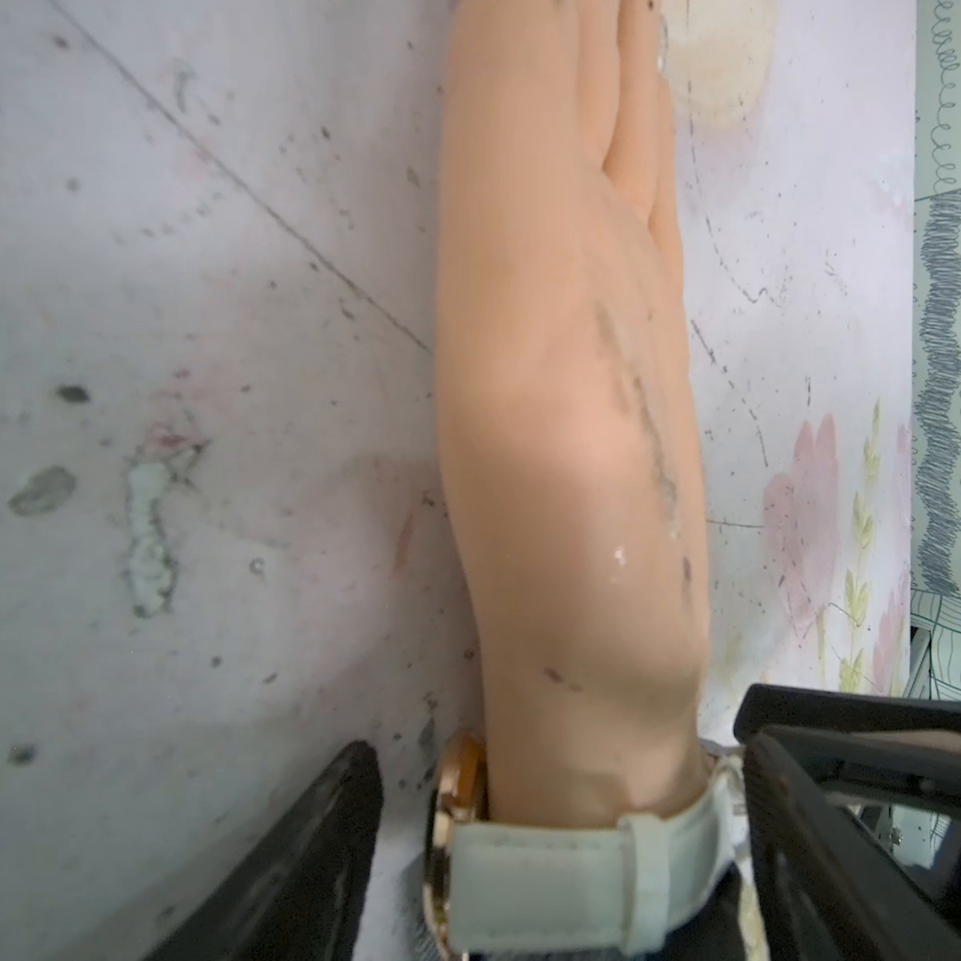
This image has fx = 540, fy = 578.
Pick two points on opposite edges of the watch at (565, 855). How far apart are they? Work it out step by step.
True size ≈ 4.9 cm
Opposite edges: (426, 843), (726, 869)
Apparent size = √((726 − 426)² + (869 − 843)²) = 301 px
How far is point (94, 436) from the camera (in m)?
0.063
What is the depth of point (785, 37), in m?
0.200
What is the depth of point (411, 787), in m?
0.096
